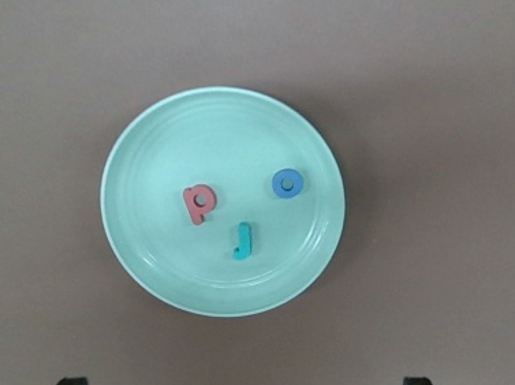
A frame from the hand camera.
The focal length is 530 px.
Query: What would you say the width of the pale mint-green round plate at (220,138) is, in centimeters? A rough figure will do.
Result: 19 cm
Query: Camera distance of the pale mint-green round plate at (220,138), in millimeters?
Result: 431 mm
